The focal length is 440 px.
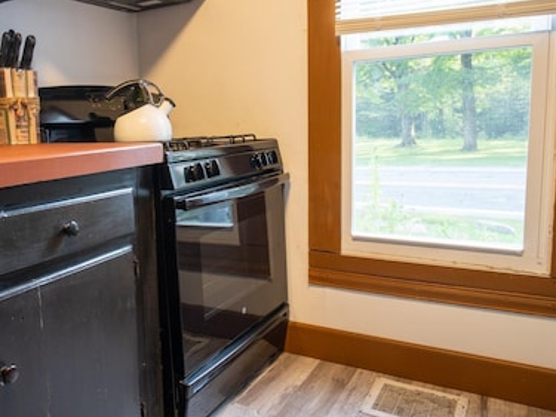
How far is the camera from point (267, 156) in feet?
5.54

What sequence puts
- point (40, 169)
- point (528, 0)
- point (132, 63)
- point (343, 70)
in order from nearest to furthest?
point (40, 169), point (528, 0), point (343, 70), point (132, 63)

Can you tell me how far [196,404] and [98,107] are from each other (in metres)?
1.03

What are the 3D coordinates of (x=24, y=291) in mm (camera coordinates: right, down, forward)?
(-536, 171, 928)

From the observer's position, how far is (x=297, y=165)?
182 cm

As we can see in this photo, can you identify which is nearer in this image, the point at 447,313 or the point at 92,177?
the point at 92,177

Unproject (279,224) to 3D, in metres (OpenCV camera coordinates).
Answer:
(0.00, 0.06, 1.82)

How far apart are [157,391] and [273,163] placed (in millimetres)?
876

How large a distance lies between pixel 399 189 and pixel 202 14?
44.6 inches

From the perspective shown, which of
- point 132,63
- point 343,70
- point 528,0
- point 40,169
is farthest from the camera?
point 132,63

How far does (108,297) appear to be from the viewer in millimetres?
1136

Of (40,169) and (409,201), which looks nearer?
(40,169)

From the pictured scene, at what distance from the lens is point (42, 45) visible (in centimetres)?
163

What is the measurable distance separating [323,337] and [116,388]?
95 centimetres

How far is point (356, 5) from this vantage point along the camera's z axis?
1.58m

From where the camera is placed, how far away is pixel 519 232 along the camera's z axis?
155 centimetres

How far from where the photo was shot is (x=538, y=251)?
1523mm

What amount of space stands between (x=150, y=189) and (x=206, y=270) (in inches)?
13.1

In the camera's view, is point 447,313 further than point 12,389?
Yes

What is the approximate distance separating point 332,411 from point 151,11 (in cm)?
184

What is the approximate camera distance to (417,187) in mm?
1674

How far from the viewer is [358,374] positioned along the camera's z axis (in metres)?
1.82

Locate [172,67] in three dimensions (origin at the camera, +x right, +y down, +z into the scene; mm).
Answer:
(-498, -665, 1971)
